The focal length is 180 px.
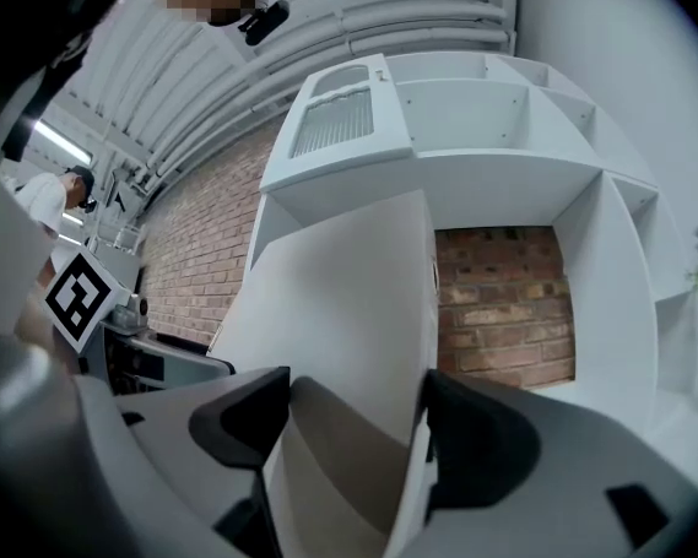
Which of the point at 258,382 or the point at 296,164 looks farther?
the point at 296,164

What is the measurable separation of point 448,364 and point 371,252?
45.8cm

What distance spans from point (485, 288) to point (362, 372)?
506 millimetres

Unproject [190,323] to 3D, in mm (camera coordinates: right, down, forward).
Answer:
(-842, 231, 805)

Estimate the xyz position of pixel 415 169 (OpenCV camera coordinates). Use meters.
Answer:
(0.112, -0.187, 0.279)

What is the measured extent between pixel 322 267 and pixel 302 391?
77 mm

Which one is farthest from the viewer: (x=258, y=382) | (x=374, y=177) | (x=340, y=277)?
(x=374, y=177)

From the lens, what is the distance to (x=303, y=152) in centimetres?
33.5

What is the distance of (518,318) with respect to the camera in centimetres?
38.3

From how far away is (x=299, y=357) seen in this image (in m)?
0.103

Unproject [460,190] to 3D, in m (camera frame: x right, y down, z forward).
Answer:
(0.218, -0.175, 0.310)

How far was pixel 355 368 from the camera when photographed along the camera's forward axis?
0.287 feet

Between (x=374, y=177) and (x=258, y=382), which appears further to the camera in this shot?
(x=374, y=177)

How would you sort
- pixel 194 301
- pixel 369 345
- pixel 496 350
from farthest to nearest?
1. pixel 194 301
2. pixel 496 350
3. pixel 369 345

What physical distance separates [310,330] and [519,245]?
2.057 feet

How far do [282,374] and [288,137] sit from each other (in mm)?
479

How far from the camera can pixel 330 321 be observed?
0.105 metres

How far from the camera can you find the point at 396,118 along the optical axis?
270 mm

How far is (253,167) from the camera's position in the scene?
969 millimetres

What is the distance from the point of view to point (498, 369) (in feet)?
1.210

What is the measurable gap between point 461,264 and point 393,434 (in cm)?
52.1

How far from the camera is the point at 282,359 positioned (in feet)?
0.351
